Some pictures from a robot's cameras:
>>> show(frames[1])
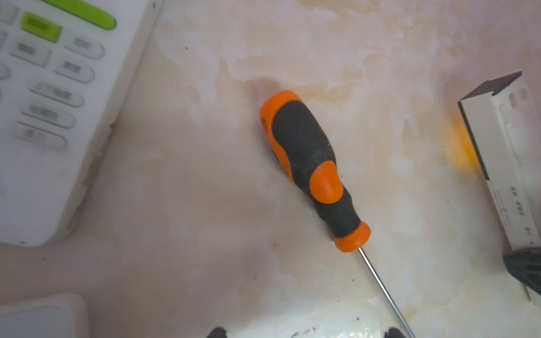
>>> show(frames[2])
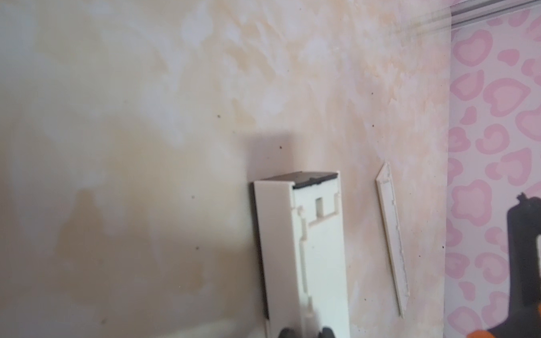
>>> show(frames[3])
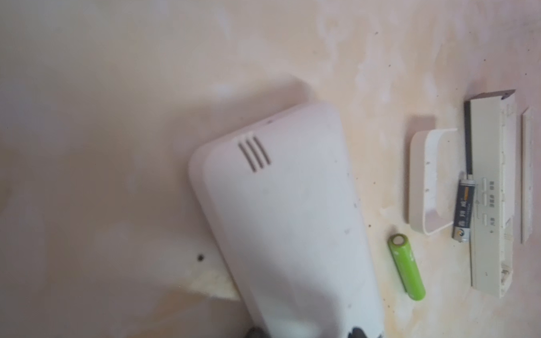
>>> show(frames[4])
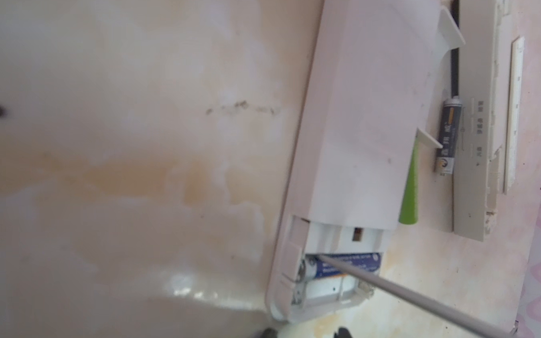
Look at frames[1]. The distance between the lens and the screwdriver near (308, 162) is 120 mm.
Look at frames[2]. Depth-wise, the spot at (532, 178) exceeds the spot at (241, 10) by 359 mm.
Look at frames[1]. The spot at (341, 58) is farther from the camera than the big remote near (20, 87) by 46 mm.
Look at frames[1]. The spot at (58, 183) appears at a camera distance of 109 mm.
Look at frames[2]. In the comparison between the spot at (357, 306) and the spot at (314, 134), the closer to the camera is the spot at (314, 134).
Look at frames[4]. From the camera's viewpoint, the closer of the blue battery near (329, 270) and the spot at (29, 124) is the spot at (29, 124).
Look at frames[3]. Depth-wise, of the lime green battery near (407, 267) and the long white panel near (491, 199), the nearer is the lime green battery.
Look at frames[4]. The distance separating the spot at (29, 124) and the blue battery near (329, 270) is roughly 84 mm.
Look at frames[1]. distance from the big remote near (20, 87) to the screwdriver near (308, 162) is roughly 108 mm
